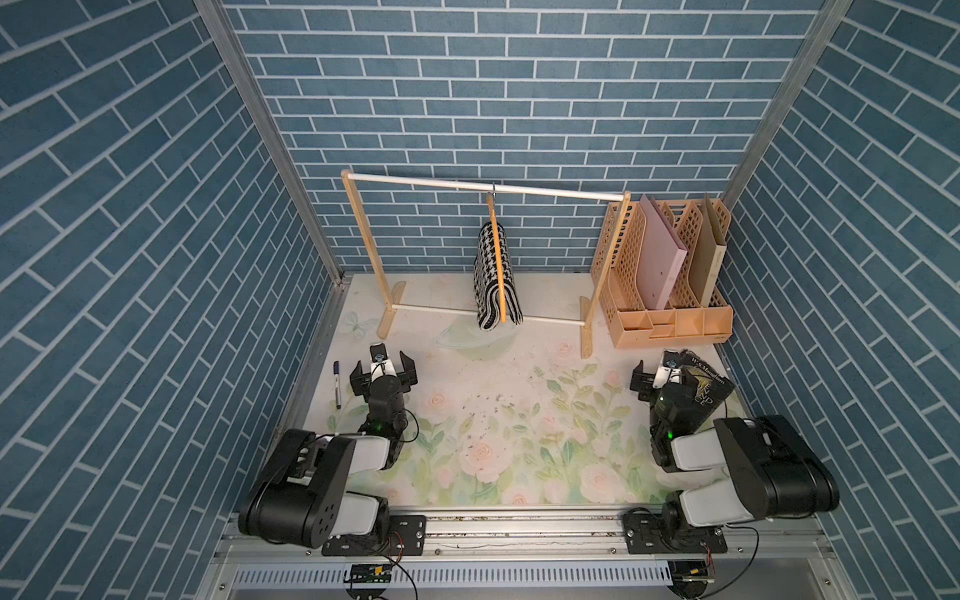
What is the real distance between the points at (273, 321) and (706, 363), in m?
1.144
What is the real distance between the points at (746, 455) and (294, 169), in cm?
113.7
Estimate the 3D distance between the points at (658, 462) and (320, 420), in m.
0.781
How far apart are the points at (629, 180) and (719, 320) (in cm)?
48.4
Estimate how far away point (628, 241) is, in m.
1.113
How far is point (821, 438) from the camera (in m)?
0.761
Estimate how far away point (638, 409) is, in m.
0.938
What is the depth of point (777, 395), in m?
0.878
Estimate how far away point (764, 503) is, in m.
0.444
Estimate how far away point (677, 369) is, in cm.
78.0
